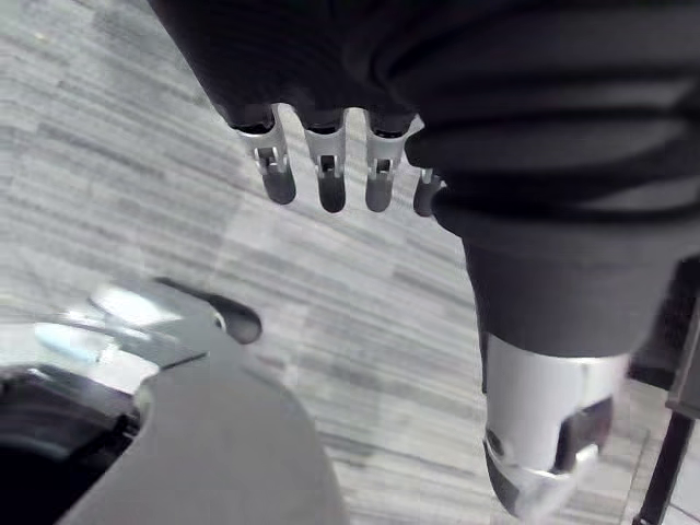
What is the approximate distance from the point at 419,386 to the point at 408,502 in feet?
0.823

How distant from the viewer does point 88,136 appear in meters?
0.513

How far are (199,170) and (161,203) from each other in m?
0.084

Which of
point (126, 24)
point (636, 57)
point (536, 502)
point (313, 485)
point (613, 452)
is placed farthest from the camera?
point (613, 452)

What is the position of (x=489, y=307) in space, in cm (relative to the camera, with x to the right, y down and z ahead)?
(2.6, 0.7, 6.8)

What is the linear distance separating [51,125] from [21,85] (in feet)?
0.233

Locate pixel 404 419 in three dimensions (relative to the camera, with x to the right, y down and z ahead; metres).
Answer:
(0.092, 0.307, 0.695)

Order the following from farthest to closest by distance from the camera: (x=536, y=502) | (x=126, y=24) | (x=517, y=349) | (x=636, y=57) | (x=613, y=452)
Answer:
1. (x=613, y=452)
2. (x=126, y=24)
3. (x=536, y=502)
4. (x=517, y=349)
5. (x=636, y=57)

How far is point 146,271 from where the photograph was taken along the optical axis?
0.544 metres

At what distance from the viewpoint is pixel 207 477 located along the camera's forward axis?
12.8cm

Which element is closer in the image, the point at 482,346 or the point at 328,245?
the point at 482,346

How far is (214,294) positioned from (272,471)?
462 mm

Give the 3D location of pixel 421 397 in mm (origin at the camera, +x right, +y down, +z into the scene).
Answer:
(131, 265, 705)

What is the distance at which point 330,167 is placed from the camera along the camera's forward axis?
168 mm

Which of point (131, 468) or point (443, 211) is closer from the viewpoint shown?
point (443, 211)

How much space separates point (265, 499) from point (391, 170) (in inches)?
6.35

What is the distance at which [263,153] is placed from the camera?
0.468 ft

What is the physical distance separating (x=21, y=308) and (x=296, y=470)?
56.8 cm

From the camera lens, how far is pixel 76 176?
1.672 feet

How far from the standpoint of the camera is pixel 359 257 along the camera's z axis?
25.65 inches

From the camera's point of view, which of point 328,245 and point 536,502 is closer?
point 536,502

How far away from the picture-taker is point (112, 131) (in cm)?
52.1

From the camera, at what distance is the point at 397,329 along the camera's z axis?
2.235 feet
